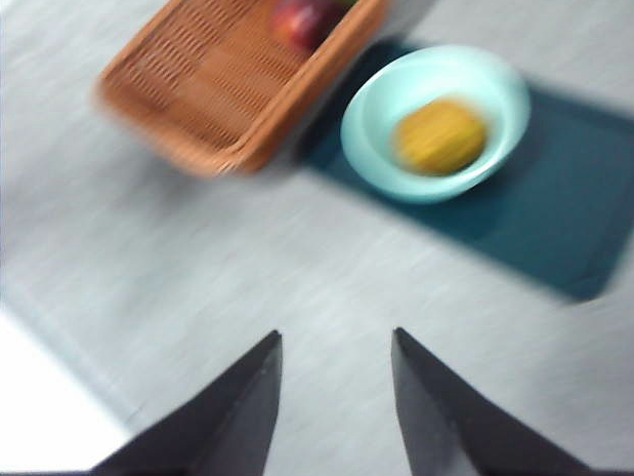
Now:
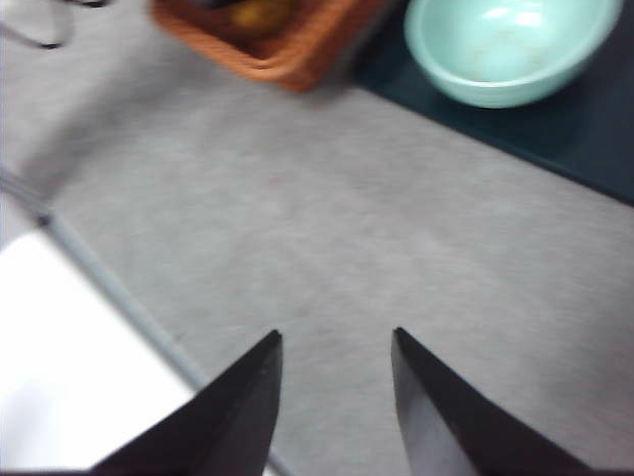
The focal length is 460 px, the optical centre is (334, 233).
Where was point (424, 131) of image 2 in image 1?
[363, 217]
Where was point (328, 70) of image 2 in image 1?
[275, 153]
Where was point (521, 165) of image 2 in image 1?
[447, 253]
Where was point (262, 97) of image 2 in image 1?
[212, 177]
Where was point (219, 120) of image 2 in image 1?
[170, 197]
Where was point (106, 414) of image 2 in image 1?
out of view
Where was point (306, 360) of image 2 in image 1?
hidden
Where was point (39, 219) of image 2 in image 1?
out of view
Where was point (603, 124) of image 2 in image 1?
[515, 219]
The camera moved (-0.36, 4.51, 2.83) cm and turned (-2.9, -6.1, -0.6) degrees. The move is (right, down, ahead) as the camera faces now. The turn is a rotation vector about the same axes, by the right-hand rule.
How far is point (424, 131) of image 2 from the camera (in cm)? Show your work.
Match in image 1: (363, 217)
Lens distortion: small
With the camera's turn undone = (363, 217) rotated by (2.9, 6.1, 0.6) degrees = (413, 194)
Shift in y = 194 - 131 = 63 px
Pixels from centre = 194 - 233 = -39 px
Depth = (focal length * move down - pixels from centre * move ahead) / shift = (460 * 4.51 - (-39) * 2.83) / 63 = (2074.6 - (-110.37)) / 63 = 2184.97 / 63 = 34.7 cm
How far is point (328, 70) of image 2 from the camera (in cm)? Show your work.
Match in image 1: (275, 153)
Lens distortion: small
With the camera's turn undone = (275, 153) rotated by (2.9, 6.1, 0.6) degrees = (325, 129)
Shift in y = 129 - 70 = 59 px
Pixels from centre = 129 - 233 = -104 px
Depth = (focal length * move down - pixels from centre * move ahead) / shift = (460 * 4.51 - (-104) * 2.83) / 59 = (2074.6 - (-294.32)) / 59 = 2368.92 / 59 = 40.2 cm
